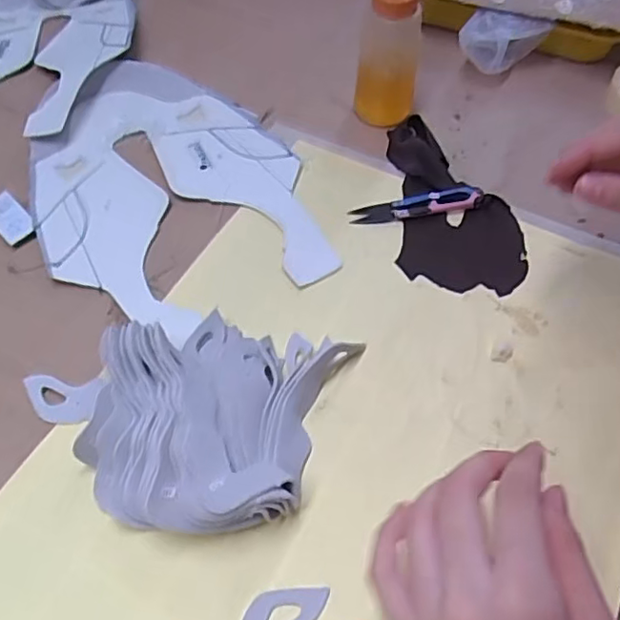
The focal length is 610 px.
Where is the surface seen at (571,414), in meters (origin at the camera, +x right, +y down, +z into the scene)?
(0.157, 0.062, 0.372)

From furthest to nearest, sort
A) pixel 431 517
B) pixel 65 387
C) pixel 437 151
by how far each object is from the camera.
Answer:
pixel 437 151 → pixel 65 387 → pixel 431 517

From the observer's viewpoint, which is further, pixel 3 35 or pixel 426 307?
pixel 3 35

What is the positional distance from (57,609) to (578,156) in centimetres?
36.5

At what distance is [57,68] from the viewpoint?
529mm

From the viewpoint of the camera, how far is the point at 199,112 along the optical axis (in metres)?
0.50

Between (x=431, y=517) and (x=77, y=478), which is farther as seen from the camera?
(x=77, y=478)

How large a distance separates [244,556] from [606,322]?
277 mm

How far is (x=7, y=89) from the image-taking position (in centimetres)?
54.2

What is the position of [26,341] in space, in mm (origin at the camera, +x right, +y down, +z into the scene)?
(-186, 20, 400)

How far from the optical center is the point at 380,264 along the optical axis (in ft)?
1.42

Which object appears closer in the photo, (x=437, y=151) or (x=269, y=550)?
(x=269, y=550)

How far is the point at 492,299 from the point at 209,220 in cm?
21.4

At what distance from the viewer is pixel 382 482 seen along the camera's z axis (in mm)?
350

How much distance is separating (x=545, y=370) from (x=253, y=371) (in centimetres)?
18.4

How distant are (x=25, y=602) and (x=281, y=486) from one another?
14.5 centimetres

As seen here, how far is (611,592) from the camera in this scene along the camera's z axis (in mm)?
320

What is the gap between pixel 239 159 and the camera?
48.6 cm

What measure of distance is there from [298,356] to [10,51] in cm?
43.8

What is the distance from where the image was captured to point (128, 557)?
1.081 feet

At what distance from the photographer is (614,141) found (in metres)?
0.33

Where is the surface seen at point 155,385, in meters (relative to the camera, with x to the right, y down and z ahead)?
(-0.087, 0.042, 0.347)

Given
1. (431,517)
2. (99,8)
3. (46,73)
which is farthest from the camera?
(99,8)
